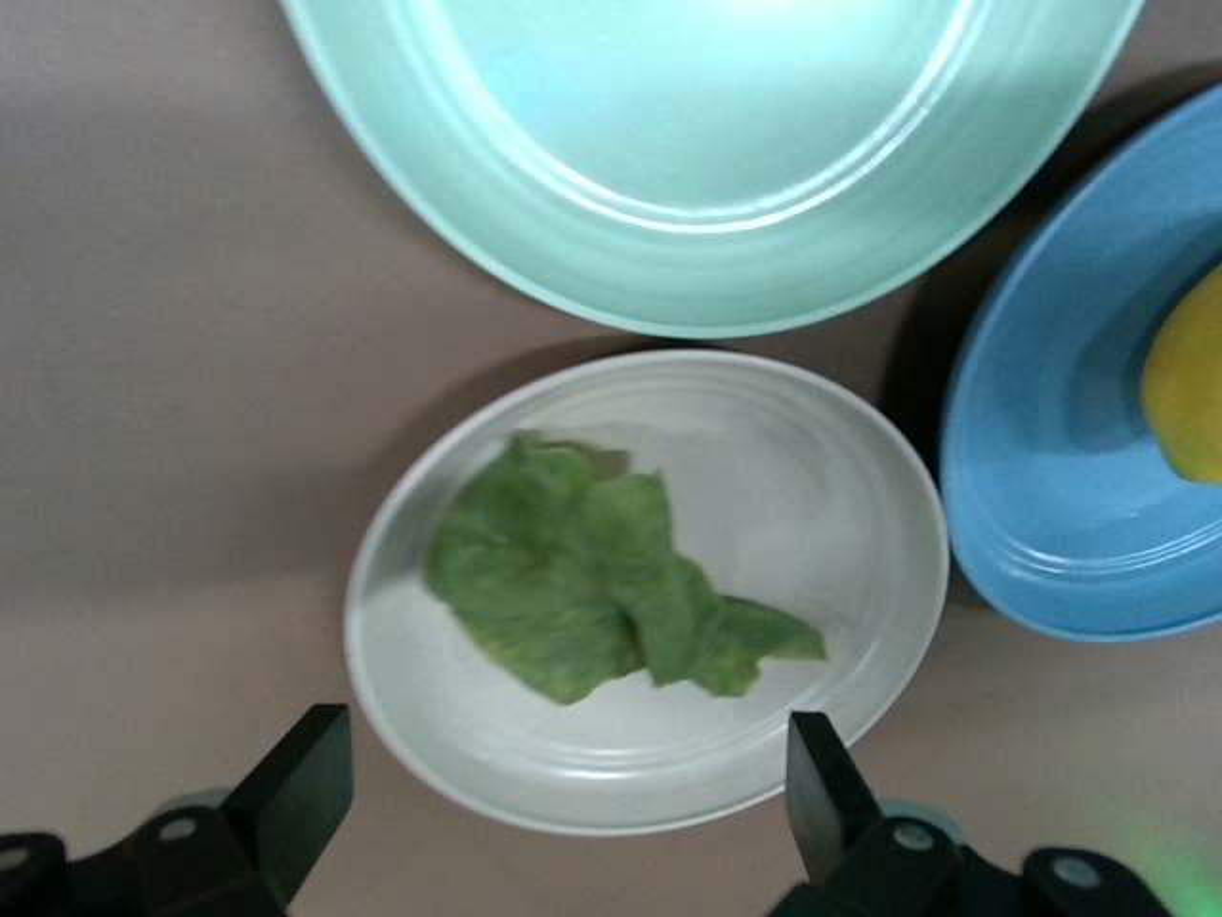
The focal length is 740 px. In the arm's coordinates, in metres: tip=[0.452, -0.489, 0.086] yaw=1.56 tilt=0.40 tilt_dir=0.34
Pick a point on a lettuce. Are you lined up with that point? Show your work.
Lettuce: pixel (554, 558)
Spot straight below the gripper: (548, 562)
Gap right in the picture: about 0.003 m
Gap up in the picture: about 0.001 m
Picture right, in the arm's axes = (cos(yaw), sin(yaw)) = (cos(1.56), sin(1.56)) = (0.011, 1.000)
Picture up, in the arm's axes = (-sin(yaw), cos(yaw)) = (-1.000, 0.011)
Move = gap right * picture right + gap up * picture up = 0.003 * (0.011, 1.000) + 0.001 * (-1.000, 0.011) = (-0.001, 0.003) m
Goal = tip + move = (0.452, -0.489) + (-0.001, 0.003) = (0.451, -0.486) m
Length of the move = sqrt((-0.001)^2 + 0.003^2) = 0.003 m
Lined up (within 0.02 m)? 0.003 < 0.02, so yes
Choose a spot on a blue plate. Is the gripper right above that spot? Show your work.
Blue plate: pixel (1079, 535)
Spot straight below the gripper: (548, 562)
Gap right in the picture: about 0.199 m
Gap up in the picture: about -0.020 m (as if seen from straight overhead; perspective puts the point's pixel above the landing spot)
Picture right, in the arm's axes = (cos(yaw), sin(yaw)) = (cos(1.56), sin(1.56)) = (0.011, 1.000)
Picture up, in the arm's axes = (-sin(yaw), cos(yaw)) = (-1.000, 0.011)
Move = gap right * picture right + gap up * picture up = 0.199 * (0.011, 1.000) + (-0.020) * (-1.000, 0.011) = (0.022, 0.199) m
Goal = tip + move = (0.452, -0.489) + (0.022, 0.199) = (0.474, -0.290) m
Length of the move = sqrt(0.022^2 + 0.199^2) = 0.200 m
Lined up (within 0.02 m)? 0.200 >= 0.02, so no
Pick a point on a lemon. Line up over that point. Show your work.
Lemon: pixel (1180, 373)
Spot straight below the gripper: (548, 562)
Gap right in the picture: about 0.197 m
Gap up in the picture: about 0.051 m
Picture right, in the arm's axes = (cos(yaw), sin(yaw)) = (cos(1.56), sin(1.56)) = (0.011, 1.000)
Picture up, in the arm's axes = (-sin(yaw), cos(yaw)) = (-1.000, 0.011)
Move = gap right * picture right + gap up * picture up = 0.197 * (0.011, 1.000) + 0.051 * (-1.000, 0.011) = (-0.049, 0.198) m
Goal = tip + move = (0.452, -0.489) + (-0.049, 0.198) = (0.403, -0.291) m
Length of the move = sqrt((-0.049)^2 + 0.198^2) = 0.204 m
Lined up before moving (within 0.02 m)? 0.204 >= 0.02, so no
